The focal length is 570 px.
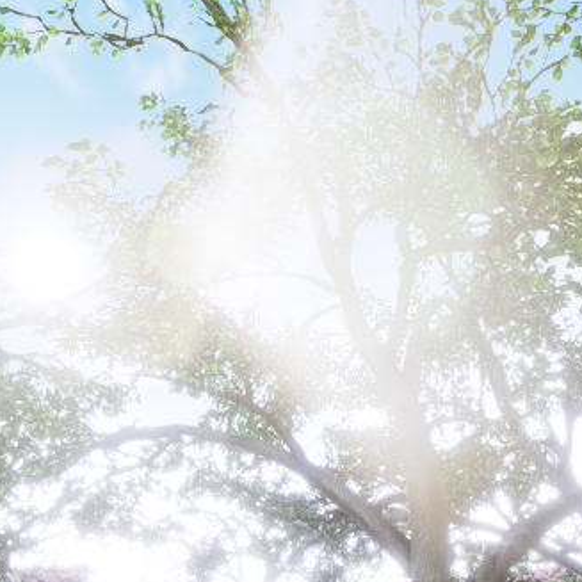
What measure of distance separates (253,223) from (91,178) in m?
5.02

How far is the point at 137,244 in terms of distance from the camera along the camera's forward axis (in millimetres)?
6038

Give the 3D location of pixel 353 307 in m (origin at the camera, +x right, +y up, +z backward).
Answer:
(0.90, -0.19, -9.00)

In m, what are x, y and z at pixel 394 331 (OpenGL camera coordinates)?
(1.33, -0.50, -7.94)

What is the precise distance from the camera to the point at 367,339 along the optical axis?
8.49 m

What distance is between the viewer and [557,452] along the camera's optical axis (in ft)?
53.9

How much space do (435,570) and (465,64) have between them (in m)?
5.46

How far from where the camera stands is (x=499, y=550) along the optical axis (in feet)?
22.7

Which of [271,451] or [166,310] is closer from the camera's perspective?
[166,310]

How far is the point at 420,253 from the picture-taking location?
7.86 meters

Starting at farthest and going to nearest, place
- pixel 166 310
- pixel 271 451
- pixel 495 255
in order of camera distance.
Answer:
pixel 271 451 > pixel 495 255 > pixel 166 310

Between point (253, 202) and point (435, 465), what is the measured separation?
5.67 meters

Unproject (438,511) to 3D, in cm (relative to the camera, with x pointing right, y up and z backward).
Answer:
(156, -237, -676)

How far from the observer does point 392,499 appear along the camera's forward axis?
8.31 metres

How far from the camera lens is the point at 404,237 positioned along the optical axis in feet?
25.6

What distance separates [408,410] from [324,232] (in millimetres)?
3136

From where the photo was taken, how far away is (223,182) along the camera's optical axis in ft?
34.2

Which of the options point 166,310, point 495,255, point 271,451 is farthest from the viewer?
point 271,451

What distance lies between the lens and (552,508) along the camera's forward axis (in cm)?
718

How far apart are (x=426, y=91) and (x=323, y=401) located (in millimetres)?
12709

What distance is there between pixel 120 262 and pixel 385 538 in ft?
14.9
